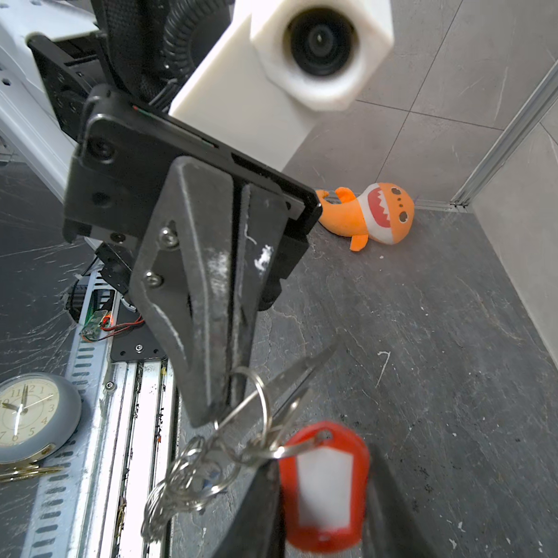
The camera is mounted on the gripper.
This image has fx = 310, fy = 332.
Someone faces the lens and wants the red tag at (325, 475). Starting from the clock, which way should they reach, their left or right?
left

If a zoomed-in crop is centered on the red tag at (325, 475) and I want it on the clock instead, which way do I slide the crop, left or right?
left

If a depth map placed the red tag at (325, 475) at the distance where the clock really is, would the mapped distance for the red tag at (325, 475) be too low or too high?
too high

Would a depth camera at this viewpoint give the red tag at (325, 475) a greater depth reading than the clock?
no

